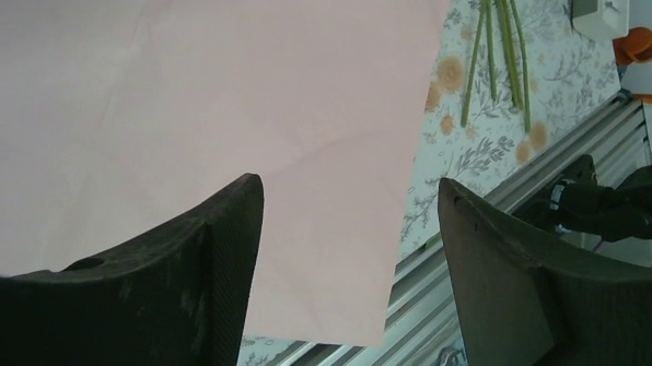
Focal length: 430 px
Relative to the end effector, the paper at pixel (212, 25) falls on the left.
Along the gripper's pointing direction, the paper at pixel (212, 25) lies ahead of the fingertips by 17.8 centimeters.
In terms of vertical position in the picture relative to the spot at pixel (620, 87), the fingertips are further down.
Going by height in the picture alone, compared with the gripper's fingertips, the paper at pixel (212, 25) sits higher.
